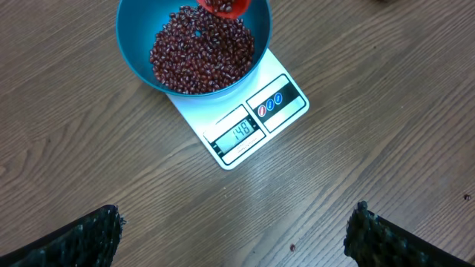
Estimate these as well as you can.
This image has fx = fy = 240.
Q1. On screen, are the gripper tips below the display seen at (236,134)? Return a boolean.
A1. True.

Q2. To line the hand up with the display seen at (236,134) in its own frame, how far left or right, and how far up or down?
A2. 0.3 cm to the left and 7.4 cm down.

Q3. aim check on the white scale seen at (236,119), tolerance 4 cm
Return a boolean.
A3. False

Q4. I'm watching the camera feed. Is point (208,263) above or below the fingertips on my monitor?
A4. Below.

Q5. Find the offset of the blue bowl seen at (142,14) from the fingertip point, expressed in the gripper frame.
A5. 11.6 cm to the left, 7.5 cm up and 25.3 cm forward.

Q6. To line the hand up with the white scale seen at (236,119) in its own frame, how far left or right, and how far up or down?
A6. 0.3 cm to the left and 5.4 cm down.

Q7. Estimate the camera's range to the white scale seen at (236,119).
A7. 32.9 cm.

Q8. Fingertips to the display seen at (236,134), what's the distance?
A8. 23.7 cm.

